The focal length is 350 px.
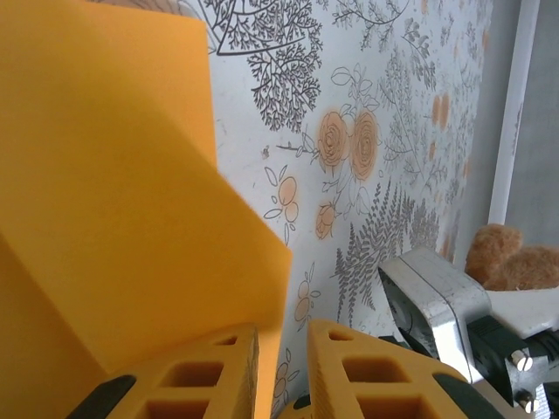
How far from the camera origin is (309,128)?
0.486 ft

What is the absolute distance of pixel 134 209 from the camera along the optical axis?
7.4 cm

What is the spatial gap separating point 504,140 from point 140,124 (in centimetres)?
69.0

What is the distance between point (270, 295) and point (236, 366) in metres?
0.032

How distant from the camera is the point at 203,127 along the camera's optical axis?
3.87 inches

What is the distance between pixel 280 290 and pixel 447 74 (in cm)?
34.4

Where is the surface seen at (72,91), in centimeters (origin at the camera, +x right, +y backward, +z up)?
(-3.8, -6.4, 2.2)

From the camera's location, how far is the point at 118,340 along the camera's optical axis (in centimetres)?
7.8

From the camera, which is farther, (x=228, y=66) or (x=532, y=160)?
(x=532, y=160)

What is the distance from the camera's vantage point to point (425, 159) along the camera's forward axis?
323mm

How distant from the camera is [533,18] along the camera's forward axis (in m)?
0.567

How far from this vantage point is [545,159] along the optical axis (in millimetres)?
569

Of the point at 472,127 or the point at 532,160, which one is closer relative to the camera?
the point at 472,127

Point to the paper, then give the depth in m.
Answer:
[113,192], 0.071 m

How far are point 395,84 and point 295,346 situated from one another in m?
0.176

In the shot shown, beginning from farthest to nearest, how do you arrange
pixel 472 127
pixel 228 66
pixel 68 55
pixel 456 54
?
pixel 472 127
pixel 456 54
pixel 228 66
pixel 68 55

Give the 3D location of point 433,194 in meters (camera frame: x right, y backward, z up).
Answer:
(0.173, -0.375, 0.017)

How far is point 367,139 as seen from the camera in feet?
0.659
